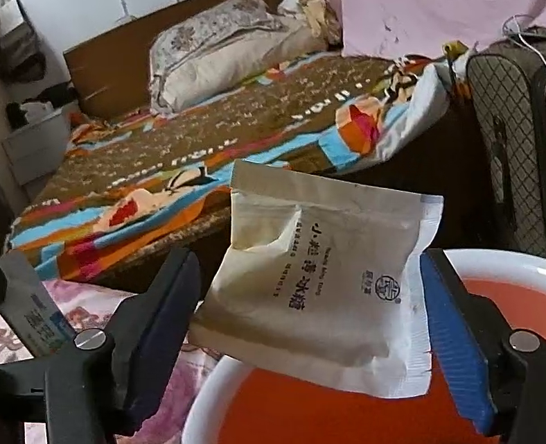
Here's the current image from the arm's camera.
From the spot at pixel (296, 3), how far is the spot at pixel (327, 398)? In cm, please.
about 209 cm

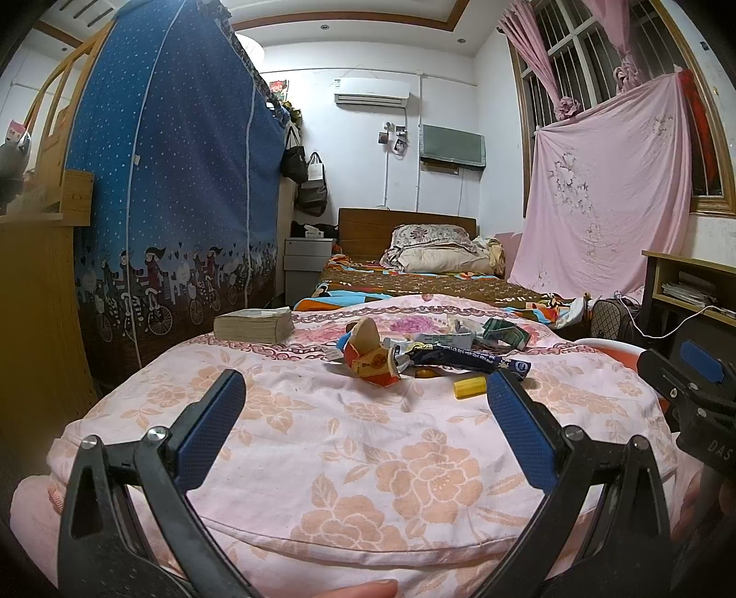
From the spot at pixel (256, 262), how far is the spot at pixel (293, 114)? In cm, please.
about 182 cm

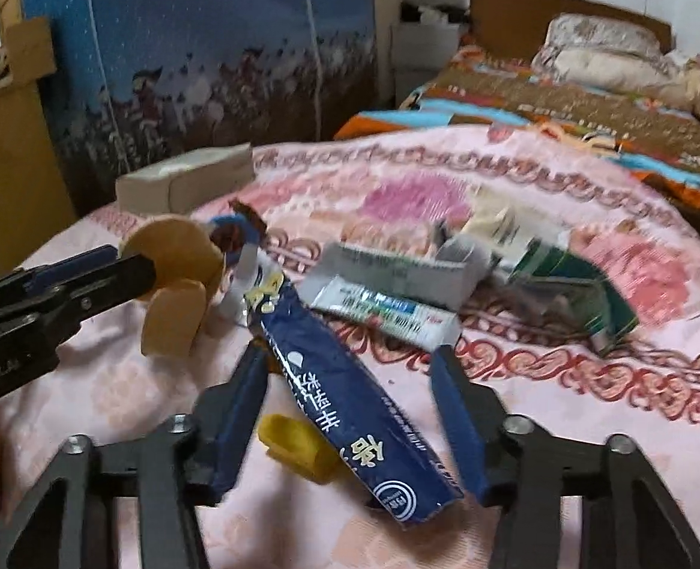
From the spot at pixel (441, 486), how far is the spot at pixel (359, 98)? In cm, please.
about 170 cm

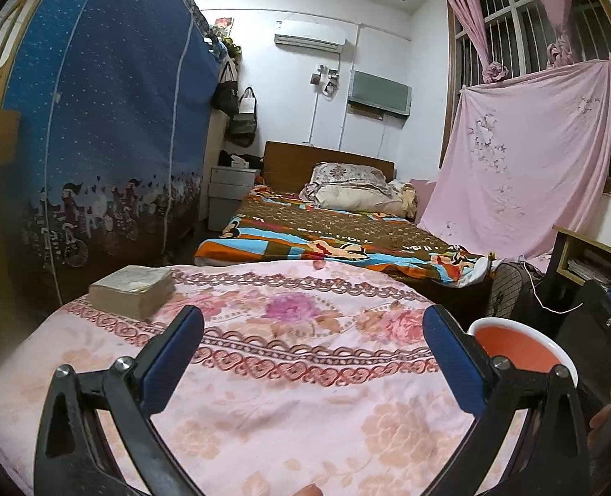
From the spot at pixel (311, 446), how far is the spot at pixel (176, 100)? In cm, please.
about 141 cm

